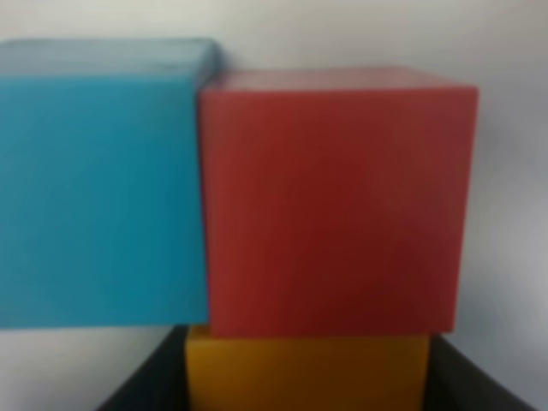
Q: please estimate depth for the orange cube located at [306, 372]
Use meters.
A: The depth is 0.096 m.
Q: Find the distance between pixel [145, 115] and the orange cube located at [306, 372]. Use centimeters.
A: 5.5 cm or so.
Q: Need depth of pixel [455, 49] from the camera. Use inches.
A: It's 4.5 in away.
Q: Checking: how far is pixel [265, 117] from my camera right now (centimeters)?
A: Pixel [265, 117] sits about 7.5 cm away.
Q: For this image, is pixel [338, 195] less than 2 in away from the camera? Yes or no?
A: No
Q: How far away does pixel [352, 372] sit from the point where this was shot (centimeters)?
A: 9.7 cm, roughly.
